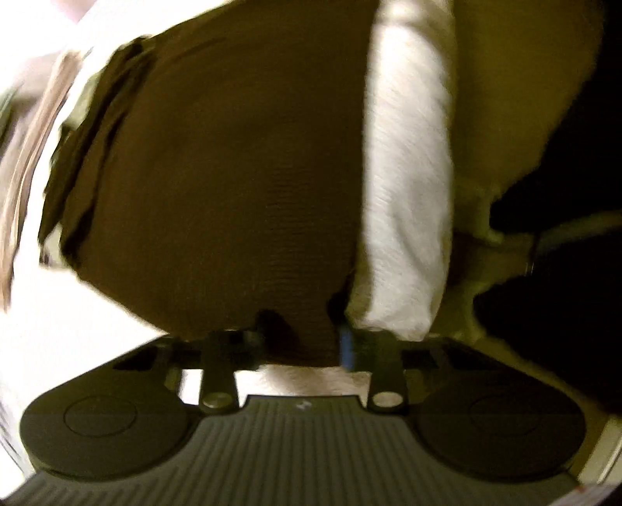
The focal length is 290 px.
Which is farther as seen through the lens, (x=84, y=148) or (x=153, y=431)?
(x=84, y=148)

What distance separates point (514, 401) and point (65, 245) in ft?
1.520

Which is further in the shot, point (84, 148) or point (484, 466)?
point (84, 148)

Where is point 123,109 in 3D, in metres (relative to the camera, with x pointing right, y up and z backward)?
(-0.255, 0.204, -0.296)

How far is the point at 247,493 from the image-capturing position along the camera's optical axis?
0.037m

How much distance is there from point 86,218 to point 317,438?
0.383 metres

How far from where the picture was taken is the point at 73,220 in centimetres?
29.8

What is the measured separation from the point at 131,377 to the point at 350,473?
59 mm

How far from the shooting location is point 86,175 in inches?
12.00

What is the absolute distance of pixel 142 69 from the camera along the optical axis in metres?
0.296

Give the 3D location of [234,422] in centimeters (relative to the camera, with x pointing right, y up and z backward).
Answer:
(-1.6, -3.5, -5.4)

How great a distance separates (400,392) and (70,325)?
416mm

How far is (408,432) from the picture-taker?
0.049m

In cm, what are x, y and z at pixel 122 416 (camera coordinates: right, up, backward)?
(-4.4, -3.7, -5.0)

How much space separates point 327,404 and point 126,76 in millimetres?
471

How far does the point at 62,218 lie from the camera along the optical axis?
0.321 metres

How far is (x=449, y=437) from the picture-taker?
4.5 centimetres

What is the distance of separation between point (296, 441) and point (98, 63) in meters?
0.838

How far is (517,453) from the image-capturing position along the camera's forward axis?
0.037m

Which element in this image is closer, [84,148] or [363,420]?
[363,420]

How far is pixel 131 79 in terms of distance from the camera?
29.5 cm
